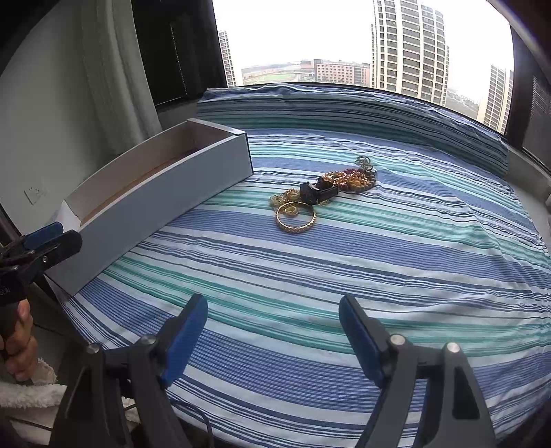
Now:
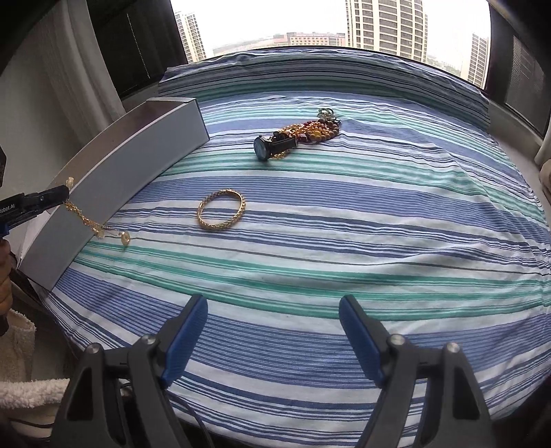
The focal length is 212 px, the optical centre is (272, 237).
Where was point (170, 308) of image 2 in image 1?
[221, 339]
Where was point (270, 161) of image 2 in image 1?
[314, 207]
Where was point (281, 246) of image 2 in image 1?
[326, 292]
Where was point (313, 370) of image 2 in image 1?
[348, 397]
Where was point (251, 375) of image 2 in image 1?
[295, 401]
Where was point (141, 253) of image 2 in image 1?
[186, 280]
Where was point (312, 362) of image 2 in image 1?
[349, 391]
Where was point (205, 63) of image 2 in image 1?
[246, 90]
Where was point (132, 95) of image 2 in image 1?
[168, 110]
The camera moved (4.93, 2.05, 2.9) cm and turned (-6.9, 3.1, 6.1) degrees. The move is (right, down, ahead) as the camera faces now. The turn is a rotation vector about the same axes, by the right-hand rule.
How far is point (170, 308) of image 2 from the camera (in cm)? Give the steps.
Same point in image 1: (221, 339)
Lens distortion: too large to triangulate
Depth ≈ 20.7 cm
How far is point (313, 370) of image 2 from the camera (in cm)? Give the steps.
Same point in image 1: (348, 397)
Lens distortion: too large to triangulate
Depth ≈ 15.8 cm
